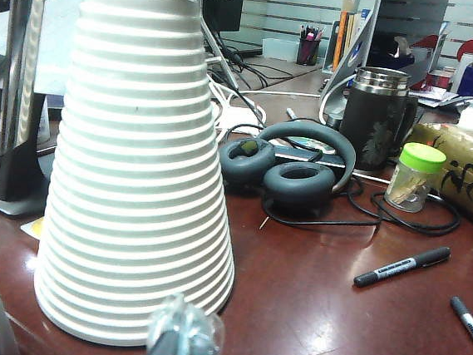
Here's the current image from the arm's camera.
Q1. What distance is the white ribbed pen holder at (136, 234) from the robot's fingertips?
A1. Approx. 156 millimetres.

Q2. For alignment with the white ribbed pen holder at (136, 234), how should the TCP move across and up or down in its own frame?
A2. Left 46 millimetres, then down 73 millimetres.

